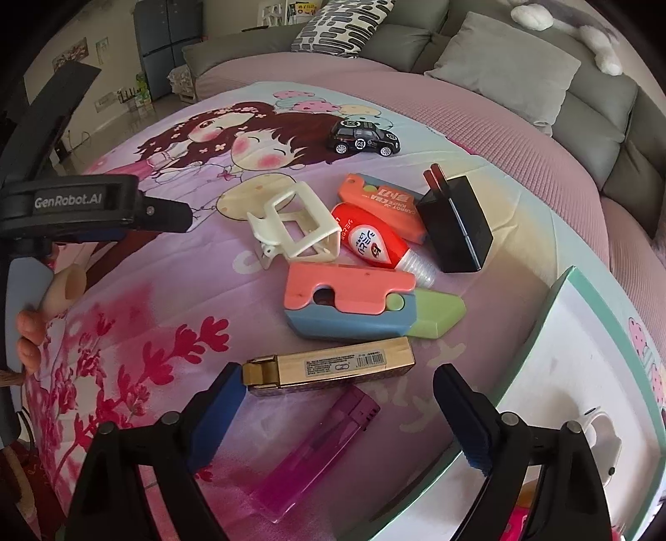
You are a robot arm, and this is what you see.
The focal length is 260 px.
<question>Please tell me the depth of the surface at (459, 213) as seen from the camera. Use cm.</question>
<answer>13 centimetres.</answer>
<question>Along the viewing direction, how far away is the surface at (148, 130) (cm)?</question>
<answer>28 centimetres.</answer>
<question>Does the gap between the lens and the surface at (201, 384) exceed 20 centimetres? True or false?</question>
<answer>False.</answer>
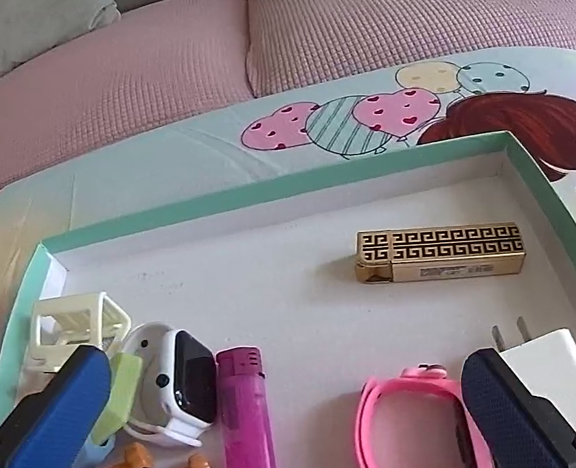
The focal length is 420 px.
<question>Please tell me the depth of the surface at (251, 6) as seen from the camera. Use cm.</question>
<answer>68 centimetres.</answer>
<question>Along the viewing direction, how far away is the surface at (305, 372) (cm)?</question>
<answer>18 centimetres.</answer>
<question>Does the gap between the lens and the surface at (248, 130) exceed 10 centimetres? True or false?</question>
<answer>True.</answer>
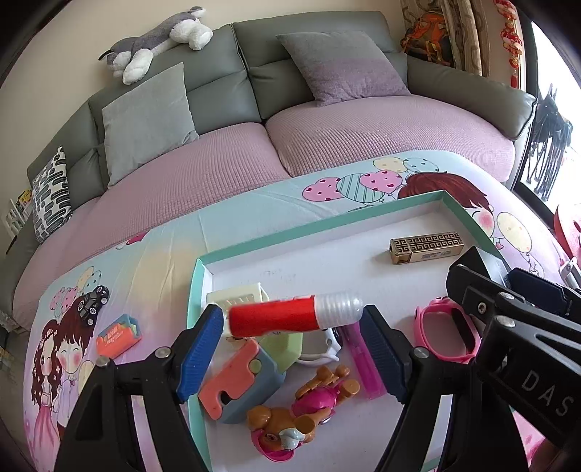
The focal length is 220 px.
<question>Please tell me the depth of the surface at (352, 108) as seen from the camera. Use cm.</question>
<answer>54 centimetres.</answer>
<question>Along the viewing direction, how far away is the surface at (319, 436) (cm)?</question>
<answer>12 centimetres.</answer>
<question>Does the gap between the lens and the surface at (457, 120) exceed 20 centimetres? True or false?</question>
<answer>True.</answer>
